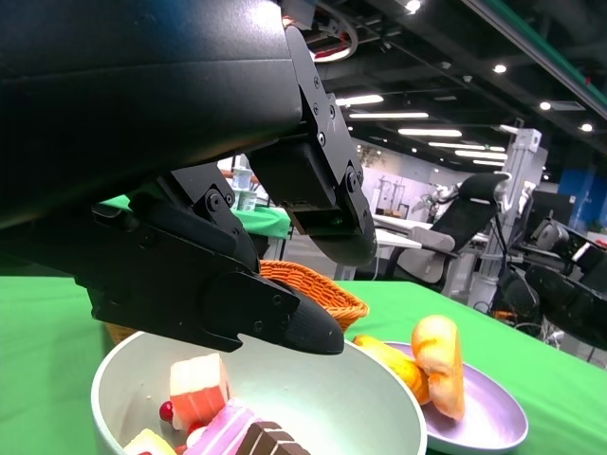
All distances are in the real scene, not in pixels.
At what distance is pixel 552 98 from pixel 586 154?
1.54 meters

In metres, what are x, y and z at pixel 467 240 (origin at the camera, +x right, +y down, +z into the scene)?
(0.873, 0.067, 2.058)

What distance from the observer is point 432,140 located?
6.02m

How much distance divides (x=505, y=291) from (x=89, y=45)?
0.38 m

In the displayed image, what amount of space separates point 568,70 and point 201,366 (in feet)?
18.21

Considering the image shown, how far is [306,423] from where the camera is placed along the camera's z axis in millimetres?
294

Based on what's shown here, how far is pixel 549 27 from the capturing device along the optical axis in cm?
404.9

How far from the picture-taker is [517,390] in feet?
1.62

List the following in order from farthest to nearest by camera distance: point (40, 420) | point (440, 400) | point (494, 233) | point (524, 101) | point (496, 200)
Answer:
point (524, 101), point (494, 233), point (496, 200), point (440, 400), point (40, 420)

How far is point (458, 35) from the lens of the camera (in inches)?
164.23

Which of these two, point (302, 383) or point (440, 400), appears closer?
point (302, 383)

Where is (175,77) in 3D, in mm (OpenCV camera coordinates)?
(-22, -25, 62)

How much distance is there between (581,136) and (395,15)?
11.938 ft

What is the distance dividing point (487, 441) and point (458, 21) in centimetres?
475.4

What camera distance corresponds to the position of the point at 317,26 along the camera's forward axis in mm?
4749

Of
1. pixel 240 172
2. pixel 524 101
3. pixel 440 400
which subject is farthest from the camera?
pixel 524 101

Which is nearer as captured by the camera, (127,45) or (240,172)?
(127,45)

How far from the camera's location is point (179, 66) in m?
0.06

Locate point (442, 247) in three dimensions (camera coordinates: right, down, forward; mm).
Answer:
(701, 104, 1963)

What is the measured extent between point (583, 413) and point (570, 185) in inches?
270.38

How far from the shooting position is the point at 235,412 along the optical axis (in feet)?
0.81

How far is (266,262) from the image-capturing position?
1.773 ft
